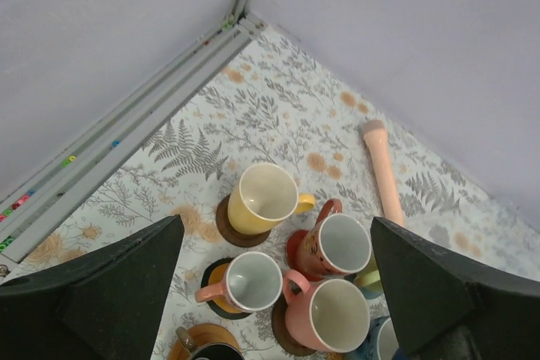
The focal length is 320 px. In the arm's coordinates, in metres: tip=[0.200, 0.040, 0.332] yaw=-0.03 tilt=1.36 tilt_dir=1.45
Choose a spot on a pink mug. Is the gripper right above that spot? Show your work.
Pink mug: pixel (328, 309)
Spot straight below the gripper: (181, 302)
Offset right in the picture ≈ 0.196 m
Offset up in the picture ≈ -0.004 m
Picture right, in the arm's axes = (cos(yaw), sin(yaw)) = (cos(-0.03), sin(-0.03)) = (1.000, -0.030)
Picture up, in the arm's axes = (-sin(yaw), cos(yaw)) = (0.030, 1.000)
Move = offset right × picture right + offset up × picture up = 0.196 × (1.000, -0.030) + (-0.004) × (0.030, 1.000) = (0.196, -0.010) m
Target = tip + move = (0.200, 0.040) + (0.196, -0.010) = (0.396, 0.030) m
Length of the move = √(0.196² + (-0.010)²) = 0.196 m
Lined up (within 0.02 m)? 0.196 ≥ 0.02, so no
